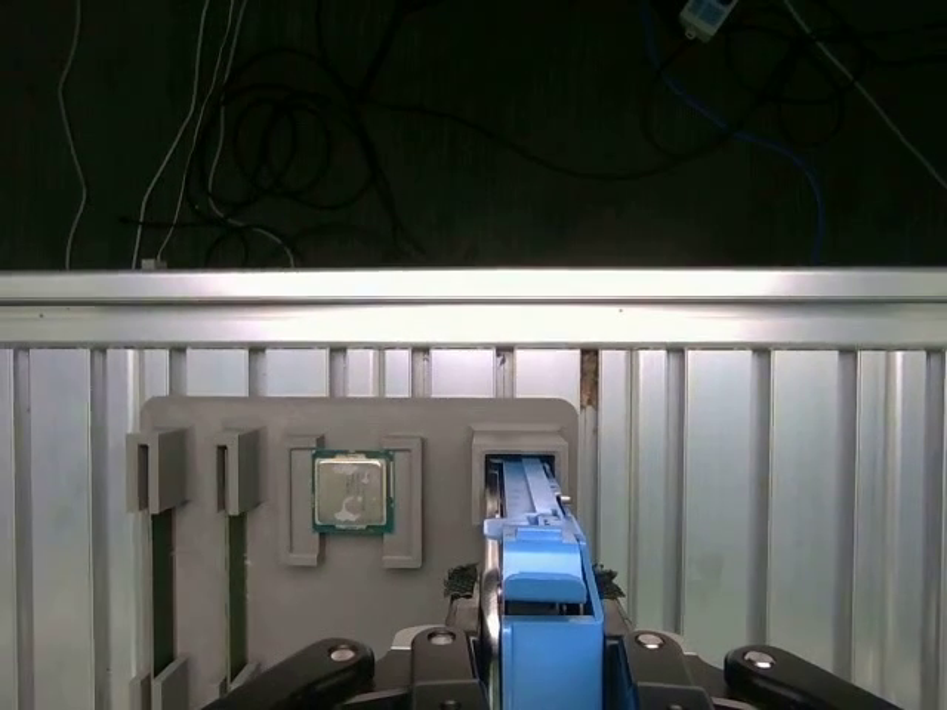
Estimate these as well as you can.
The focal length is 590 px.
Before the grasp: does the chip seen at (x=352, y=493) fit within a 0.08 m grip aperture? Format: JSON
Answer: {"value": true}
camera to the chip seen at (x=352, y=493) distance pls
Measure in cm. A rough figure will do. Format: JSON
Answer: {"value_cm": 26}
